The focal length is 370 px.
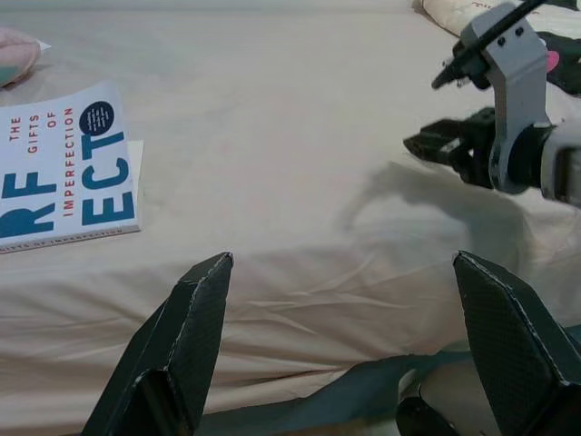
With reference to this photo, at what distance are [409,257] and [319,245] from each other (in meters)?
0.082

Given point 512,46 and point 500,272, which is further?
point 512,46

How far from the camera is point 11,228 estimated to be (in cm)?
27.4

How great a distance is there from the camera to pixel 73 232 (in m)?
0.279

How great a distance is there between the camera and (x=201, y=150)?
0.405 metres

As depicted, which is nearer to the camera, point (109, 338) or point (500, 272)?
point (500, 272)

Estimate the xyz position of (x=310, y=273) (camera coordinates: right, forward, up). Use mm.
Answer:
(11, 298, -46)

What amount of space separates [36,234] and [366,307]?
0.895ft

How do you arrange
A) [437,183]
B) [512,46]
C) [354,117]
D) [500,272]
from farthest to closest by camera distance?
[354,117] → [437,183] → [512,46] → [500,272]

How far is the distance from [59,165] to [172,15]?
727mm

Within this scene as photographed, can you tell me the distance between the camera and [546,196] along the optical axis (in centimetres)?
27.4

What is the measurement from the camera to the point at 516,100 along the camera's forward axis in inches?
10.40

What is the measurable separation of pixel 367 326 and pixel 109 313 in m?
0.217

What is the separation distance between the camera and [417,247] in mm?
316

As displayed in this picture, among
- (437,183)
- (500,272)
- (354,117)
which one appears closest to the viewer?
(500,272)

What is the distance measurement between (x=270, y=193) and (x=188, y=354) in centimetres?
27.4

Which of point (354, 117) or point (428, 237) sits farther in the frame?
point (354, 117)

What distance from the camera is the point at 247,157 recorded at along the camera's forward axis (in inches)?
15.54

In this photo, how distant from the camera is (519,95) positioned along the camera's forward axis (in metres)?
0.263

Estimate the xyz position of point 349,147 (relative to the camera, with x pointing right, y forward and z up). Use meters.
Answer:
(0.060, 0.418, 0.080)

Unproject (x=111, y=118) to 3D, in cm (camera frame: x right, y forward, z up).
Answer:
(-16.7, 32.3, 8.8)

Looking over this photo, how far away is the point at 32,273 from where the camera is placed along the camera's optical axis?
25.6 centimetres

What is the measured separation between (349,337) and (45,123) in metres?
0.336
